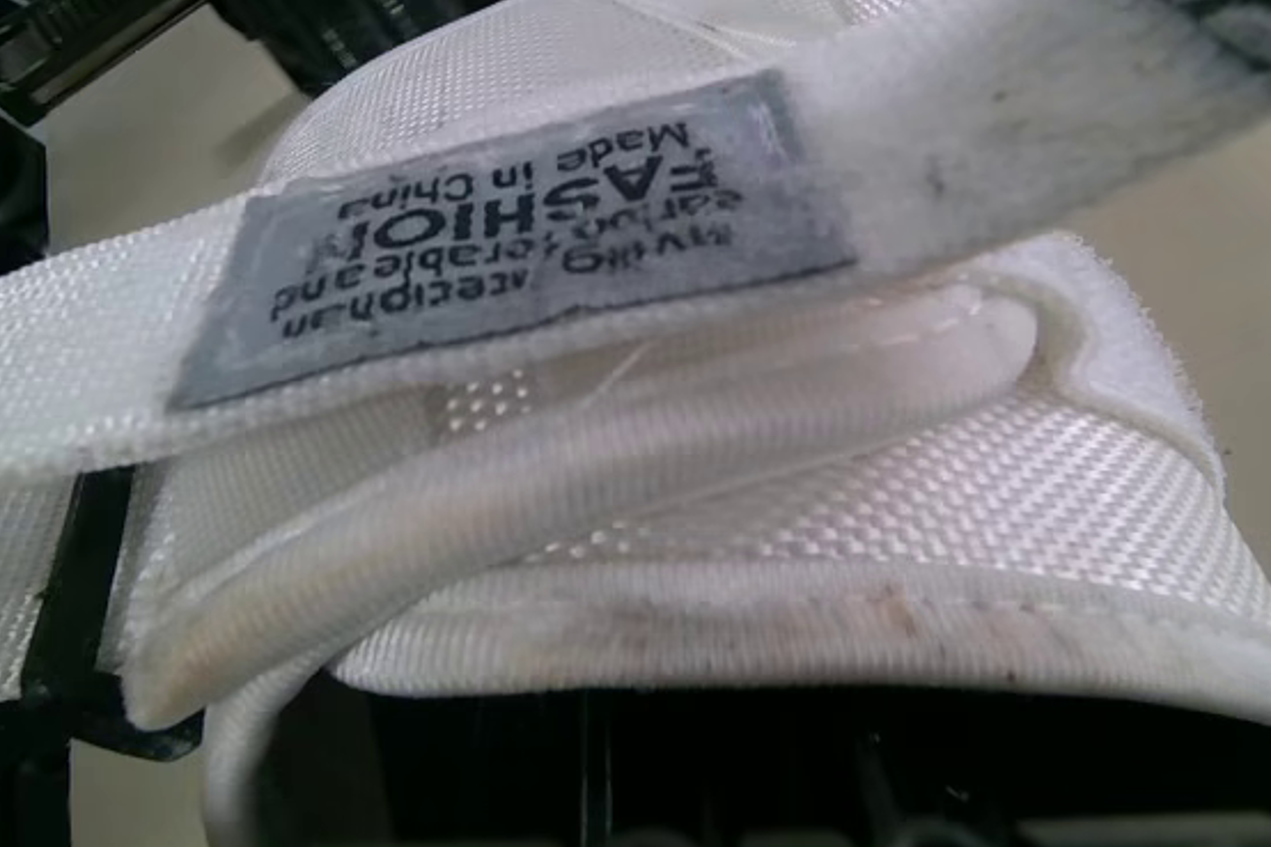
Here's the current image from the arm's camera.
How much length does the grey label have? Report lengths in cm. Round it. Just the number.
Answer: 4
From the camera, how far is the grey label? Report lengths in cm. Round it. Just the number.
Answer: 6
